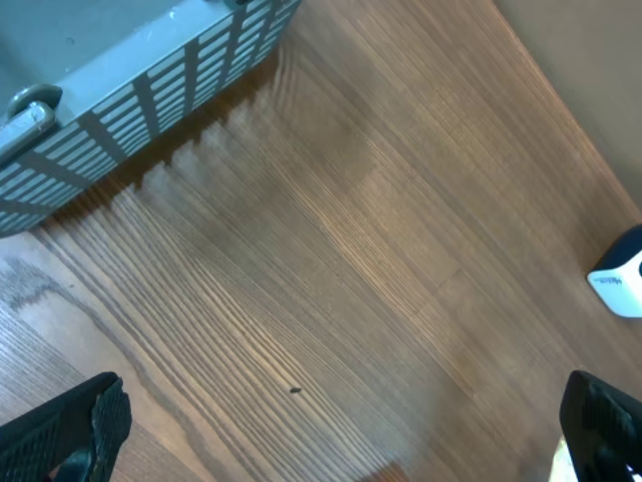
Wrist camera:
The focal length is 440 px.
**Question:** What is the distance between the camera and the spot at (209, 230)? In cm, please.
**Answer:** About 46.2cm.

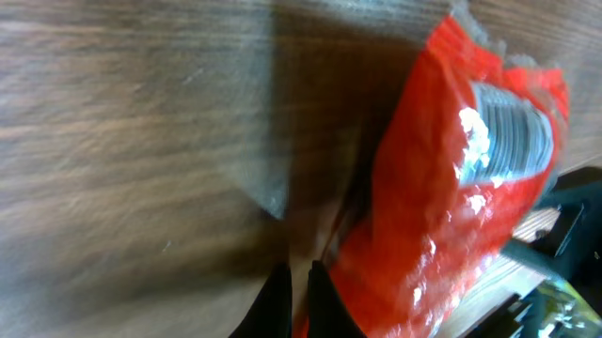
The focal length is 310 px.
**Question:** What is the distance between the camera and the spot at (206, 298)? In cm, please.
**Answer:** About 8.6cm.

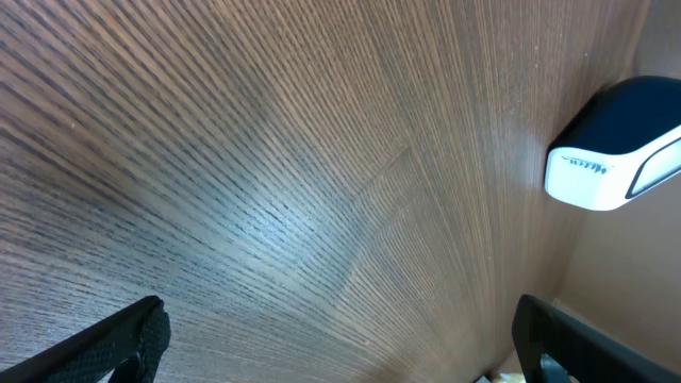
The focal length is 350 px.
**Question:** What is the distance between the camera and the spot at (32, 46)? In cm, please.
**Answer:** About 7.3cm.

